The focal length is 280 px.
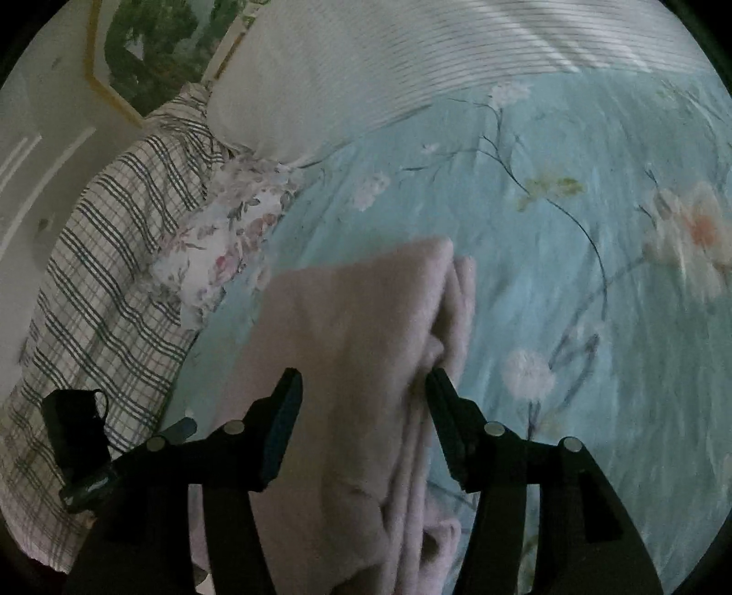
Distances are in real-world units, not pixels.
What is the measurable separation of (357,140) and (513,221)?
1.203 ft

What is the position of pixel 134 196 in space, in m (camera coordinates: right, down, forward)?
(-0.512, -0.236, 0.446)

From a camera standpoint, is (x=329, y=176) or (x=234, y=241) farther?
(x=234, y=241)

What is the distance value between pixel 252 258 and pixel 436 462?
0.514 metres

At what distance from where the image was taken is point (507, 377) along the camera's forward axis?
14.2 centimetres

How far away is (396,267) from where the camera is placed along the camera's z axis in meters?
0.175

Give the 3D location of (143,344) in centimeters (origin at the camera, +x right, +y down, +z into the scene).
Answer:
(-46.6, 9.1, 46.2)

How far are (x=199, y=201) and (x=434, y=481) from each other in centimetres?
74.9

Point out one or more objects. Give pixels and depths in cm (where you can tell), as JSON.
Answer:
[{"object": "small flowered cloth", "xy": [219, 247], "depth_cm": 53.5}, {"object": "plaid cloth", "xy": [100, 256]}, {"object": "white striped pillow", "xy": [366, 68], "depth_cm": 32.5}]

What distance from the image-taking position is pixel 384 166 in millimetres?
357

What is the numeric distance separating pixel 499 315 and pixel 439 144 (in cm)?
23.8

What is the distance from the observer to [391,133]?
0.386 meters

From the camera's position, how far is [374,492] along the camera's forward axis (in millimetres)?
104

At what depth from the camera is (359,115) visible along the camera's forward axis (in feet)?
1.340

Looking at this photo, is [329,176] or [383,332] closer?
[383,332]

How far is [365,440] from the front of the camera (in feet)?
0.385

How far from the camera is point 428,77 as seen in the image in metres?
0.304

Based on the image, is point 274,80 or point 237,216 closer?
point 274,80
